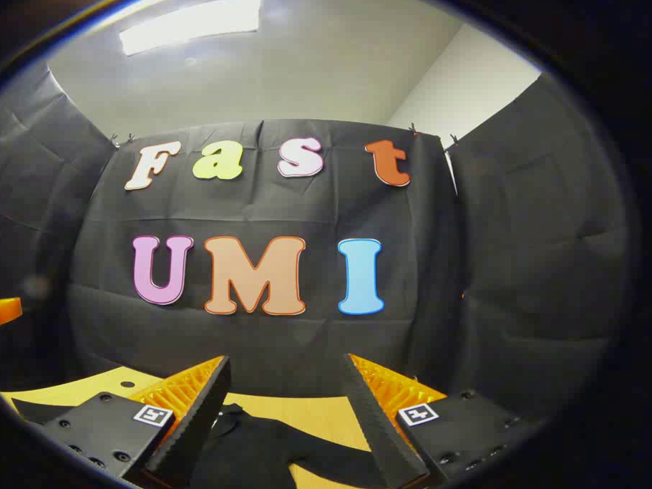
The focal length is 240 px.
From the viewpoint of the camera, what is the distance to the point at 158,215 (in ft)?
2.626

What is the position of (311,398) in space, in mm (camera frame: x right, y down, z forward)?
(-23, 618, 676)

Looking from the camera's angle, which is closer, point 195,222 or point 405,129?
point 195,222

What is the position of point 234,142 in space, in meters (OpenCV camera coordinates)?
(-0.416, -0.590, 1.004)

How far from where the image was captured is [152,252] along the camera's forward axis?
28.81 inches

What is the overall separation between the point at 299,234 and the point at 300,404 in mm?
706

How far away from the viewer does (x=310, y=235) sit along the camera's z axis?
0.891 meters

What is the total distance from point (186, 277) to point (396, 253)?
82.4 centimetres

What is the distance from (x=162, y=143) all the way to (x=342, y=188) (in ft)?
3.277

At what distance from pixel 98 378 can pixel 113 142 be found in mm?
1493

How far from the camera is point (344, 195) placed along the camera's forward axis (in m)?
0.977

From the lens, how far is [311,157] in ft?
3.382

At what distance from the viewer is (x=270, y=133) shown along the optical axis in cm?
107.0

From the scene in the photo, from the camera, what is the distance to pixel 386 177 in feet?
3.445

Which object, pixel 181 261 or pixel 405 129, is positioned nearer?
pixel 181 261

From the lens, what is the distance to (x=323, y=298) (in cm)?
82.5

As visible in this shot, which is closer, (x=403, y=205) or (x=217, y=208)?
(x=217, y=208)

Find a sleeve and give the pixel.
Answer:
(330,462)

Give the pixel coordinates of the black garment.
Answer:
(252, 458)
